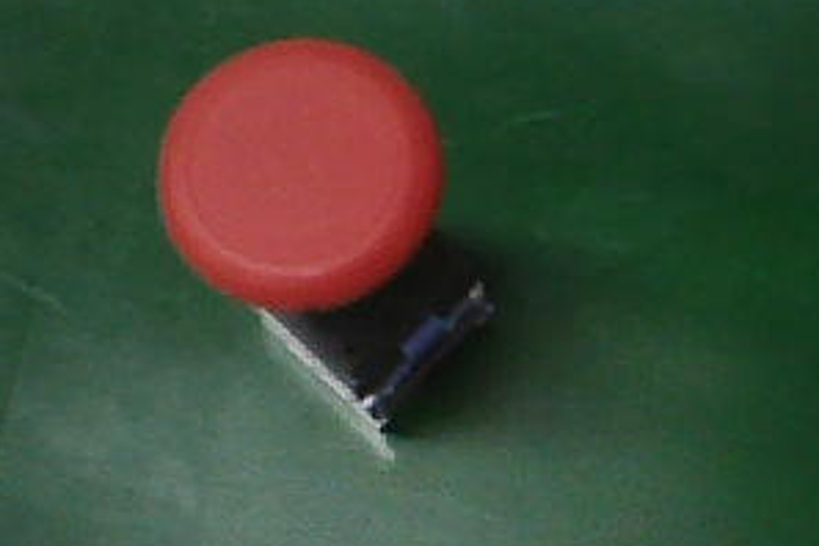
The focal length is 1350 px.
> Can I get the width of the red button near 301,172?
roughly 37 mm
